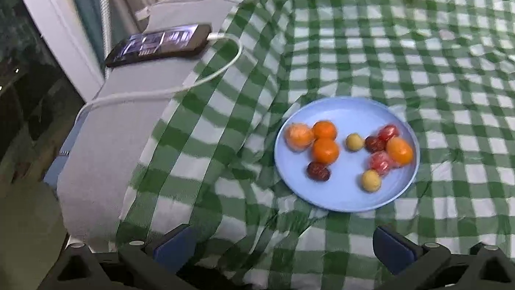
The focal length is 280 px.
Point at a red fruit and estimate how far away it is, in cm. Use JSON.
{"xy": [389, 131], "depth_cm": 37.0}
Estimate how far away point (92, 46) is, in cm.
70.3
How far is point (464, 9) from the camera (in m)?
0.51
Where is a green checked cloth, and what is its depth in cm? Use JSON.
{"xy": [456, 22], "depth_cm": 53.0}
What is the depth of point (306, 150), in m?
0.39
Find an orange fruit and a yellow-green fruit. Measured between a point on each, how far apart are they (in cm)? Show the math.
Orange fruit: pixel (325, 149), depth ≈ 36.4 cm
Yellow-green fruit: pixel (370, 179), depth ≈ 33.5 cm
Difference across the image ≈ 6.6 cm
Depth difference = 36.4 - 33.5 = 2.9 cm
Total distance = sqrt(difference across the image^2 + depth difference^2) = sqrt(6.6^2 + 2.9^2) = 7.2 cm
